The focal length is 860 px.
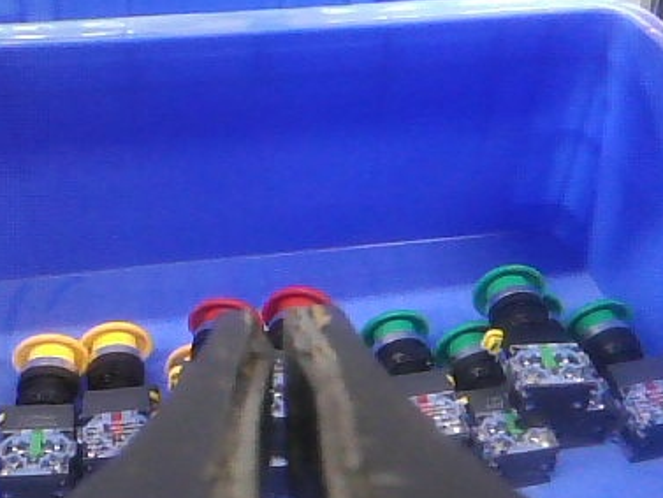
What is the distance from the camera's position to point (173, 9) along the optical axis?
2.352ft

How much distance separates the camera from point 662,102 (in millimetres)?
448

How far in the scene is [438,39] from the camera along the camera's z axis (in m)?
0.46

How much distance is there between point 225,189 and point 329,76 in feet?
0.30

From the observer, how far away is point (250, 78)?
451mm

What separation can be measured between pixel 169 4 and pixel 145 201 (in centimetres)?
29.1

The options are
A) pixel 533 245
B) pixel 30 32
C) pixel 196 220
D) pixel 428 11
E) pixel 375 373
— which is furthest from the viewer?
pixel 533 245

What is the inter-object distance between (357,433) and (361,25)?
1.287 ft

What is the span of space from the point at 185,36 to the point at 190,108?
0.04m

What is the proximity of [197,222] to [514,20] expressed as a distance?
21.1cm

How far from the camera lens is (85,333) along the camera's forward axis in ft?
1.57

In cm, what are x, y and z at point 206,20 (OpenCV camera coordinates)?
(-6.4, -11.8, 43.6)

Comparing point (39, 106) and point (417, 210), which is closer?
point (39, 106)

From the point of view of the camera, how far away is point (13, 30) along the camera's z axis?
16.57 inches

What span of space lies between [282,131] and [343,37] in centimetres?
6.3

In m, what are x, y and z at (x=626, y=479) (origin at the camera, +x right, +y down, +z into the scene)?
(0.139, 0.108, 0.435)

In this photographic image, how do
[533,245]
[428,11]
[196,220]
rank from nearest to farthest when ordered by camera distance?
[428,11] → [196,220] → [533,245]

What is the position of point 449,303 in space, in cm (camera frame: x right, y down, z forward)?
(6.8, 3.1, 51.7)

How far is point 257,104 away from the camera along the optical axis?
0.46 m

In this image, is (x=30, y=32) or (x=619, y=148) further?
(x=619, y=148)

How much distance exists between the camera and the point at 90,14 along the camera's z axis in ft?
2.31

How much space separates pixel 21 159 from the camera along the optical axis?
45.2 cm

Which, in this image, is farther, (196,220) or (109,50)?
(196,220)
